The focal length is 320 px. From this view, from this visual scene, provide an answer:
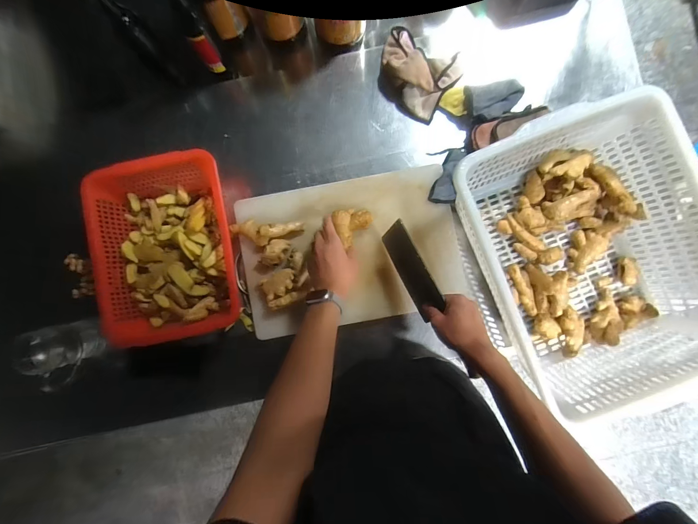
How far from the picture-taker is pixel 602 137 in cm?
64.6

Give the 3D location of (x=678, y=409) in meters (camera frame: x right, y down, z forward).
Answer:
(1.538, 0.687, 1.516)

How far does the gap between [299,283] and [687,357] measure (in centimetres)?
71.7

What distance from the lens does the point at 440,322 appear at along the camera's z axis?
1.728 feet

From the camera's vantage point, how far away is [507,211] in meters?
0.70

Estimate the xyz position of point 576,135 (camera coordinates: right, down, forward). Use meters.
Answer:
(0.441, -0.246, 0.631)

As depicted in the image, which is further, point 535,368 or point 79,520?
point 79,520

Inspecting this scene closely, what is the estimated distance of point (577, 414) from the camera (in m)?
0.55

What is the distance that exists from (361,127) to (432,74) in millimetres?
186

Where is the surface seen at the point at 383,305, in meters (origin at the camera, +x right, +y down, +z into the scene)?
(0.071, 0.090, 0.673)

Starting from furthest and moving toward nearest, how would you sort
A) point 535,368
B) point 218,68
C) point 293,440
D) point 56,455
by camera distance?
1. point 56,455
2. point 218,68
3. point 535,368
4. point 293,440

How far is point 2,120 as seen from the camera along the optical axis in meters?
0.80

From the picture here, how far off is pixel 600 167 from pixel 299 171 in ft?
2.00

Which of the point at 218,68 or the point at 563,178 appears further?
the point at 218,68

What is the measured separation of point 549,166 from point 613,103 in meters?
0.13

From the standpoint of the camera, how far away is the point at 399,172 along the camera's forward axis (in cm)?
68.4

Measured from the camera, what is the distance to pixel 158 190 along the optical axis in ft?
2.34

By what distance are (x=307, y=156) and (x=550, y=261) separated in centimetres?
55.4

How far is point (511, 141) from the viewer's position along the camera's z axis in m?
0.54

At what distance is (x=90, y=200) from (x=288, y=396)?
55.1 centimetres

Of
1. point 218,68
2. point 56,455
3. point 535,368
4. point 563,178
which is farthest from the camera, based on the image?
point 56,455

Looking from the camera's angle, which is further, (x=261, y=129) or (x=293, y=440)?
(x=261, y=129)

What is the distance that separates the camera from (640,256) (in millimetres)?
672
